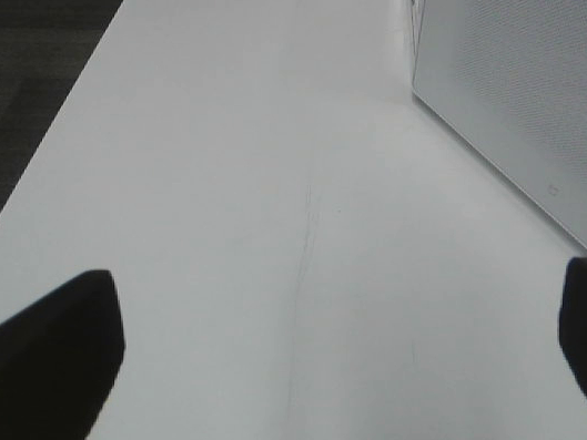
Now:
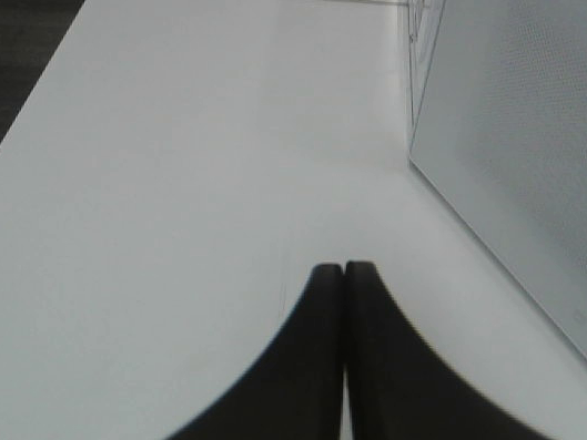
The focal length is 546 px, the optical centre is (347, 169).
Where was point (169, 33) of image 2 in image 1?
[204, 8]
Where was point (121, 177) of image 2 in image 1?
[172, 115]
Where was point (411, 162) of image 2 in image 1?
[414, 95]
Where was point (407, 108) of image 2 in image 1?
[410, 58]
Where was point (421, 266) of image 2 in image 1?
[422, 173]
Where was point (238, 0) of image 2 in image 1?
out of view
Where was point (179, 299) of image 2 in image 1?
[224, 199]
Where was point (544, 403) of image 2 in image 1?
[524, 264]
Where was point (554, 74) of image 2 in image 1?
out of view
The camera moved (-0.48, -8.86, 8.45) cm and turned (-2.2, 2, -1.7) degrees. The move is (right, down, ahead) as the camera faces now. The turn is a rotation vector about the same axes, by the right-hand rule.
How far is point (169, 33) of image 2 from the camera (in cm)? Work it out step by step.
Same point in image 1: (204, 8)
Lens distortion: small
Without the rotation = (204, 8) rotated by (2.2, -2, 1.7) degrees = (187, -21)
Parallax in y = -21 - 33 = -54 px
Pixels from centre = -21 - 169 = -190 px
Depth = (focal length · move down - pixels from centre · move ahead) / parallax = (546 · (-8.86) - (-190) · 8.45) / (-54) = (-4837.56 - (-1605.5)) / (-54) = -3232.06 / (-54) = 59.9 cm
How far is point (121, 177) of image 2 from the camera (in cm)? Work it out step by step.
Same point in image 1: (172, 115)
Lens distortion: small
Without the rotation = (172, 115) rotated by (2.2, -2, 1.7) degrees = (152, 87)
Parallax in y = 87 - 177 = -90 px
Pixels from centre = 87 - 169 = -82 px
Depth = (focal length · move down - pixels from centre · move ahead) / parallax = (546 · (-8.86) - (-82) · 8.45) / (-90) = (-4837.56 - (-692.9)) / (-90) = -4144.66 / (-90) = 46.1 cm
